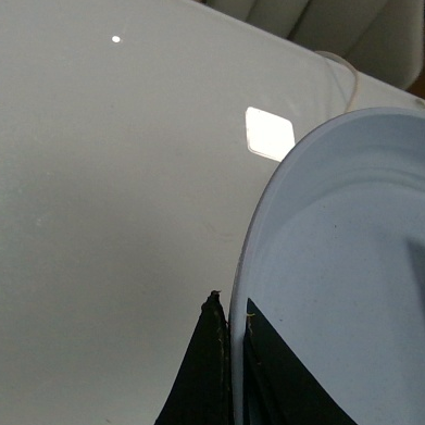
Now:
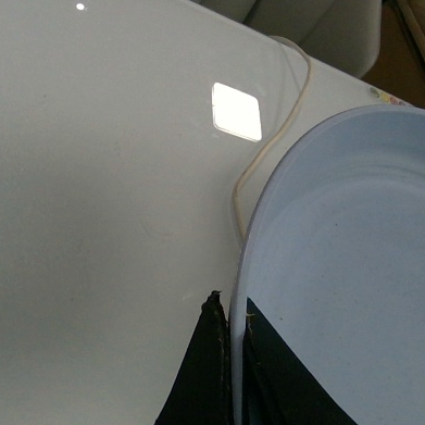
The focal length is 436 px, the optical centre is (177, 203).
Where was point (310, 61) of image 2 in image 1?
[356, 74]
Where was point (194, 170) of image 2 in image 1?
[250, 175]
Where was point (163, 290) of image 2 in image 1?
[227, 287]
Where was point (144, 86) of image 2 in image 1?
[200, 97]
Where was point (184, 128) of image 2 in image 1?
[239, 136]
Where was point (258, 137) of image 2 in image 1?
hidden
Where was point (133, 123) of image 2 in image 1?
[192, 131]
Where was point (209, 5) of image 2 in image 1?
[253, 25]
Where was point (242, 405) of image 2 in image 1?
on the gripper
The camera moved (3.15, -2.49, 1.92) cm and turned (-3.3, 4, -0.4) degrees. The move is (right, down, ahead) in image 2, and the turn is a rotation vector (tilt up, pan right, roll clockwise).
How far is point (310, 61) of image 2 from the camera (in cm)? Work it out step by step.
Same point in image 1: (356, 74)
Lens distortion: small
With the camera's turn undone = (356, 74) rotated by (3.3, -4, 0.4) degrees = (325, 51)
Disparity in x = 325 - 310 = 15 px
Pixels from centre = 325 - 177 = 148 px
Depth = (focal length * move right - pixels from centre * move ahead) / disparity = (436 * 3.15 - 148 * 1.92) / 15 = (1373.4 - 284.16) / 15 = 1089.24 / 15 = 72.6 cm
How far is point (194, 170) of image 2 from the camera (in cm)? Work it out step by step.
Same point in image 1: (250, 175)
Lens distortion: small
With the camera's turn undone = (250, 175) rotated by (3.3, -4, 0.4) degrees = (220, 150)
Disparity in x = 220 - 194 = 26 px
Pixels from centre = 220 - 177 = 43 px
Depth = (focal length * move right - pixels from centre * move ahead) / disparity = (436 * 3.15 - 43 * 1.92) / 26 = (1373.4 - 82.56) / 26 = 1290.84 / 26 = 49.6 cm
